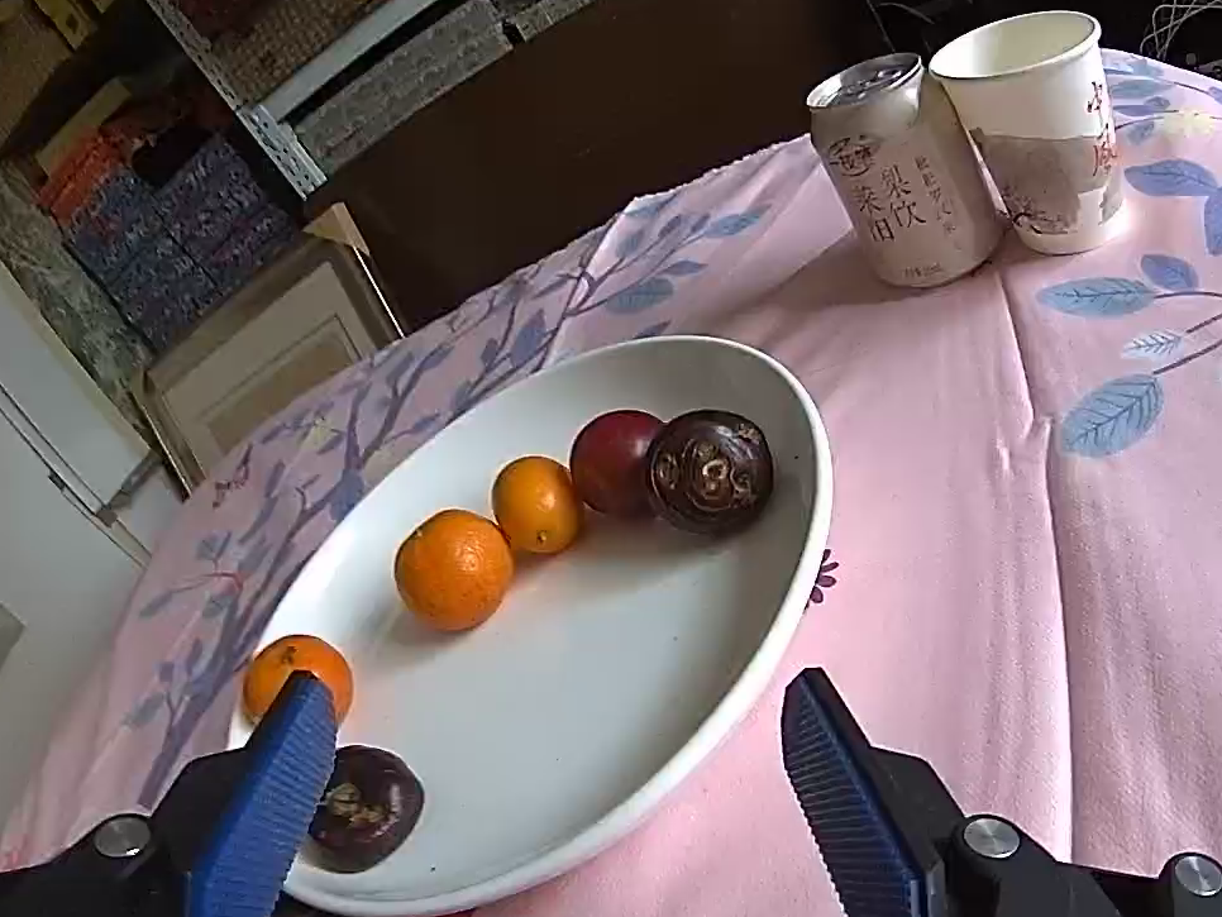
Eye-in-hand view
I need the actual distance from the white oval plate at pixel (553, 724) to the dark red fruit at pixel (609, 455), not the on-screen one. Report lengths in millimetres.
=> Roughly 95 millimetres in a straight line.
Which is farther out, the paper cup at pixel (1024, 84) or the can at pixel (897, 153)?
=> The can, I'd say.
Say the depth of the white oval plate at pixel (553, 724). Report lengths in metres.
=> 0.240 metres, roughly.
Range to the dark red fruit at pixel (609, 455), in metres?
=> Estimated at 0.274 metres.
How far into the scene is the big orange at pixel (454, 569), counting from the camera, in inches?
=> The camera is 11.1 inches from the big orange at pixel (454, 569).
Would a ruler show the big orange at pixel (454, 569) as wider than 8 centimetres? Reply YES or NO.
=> NO
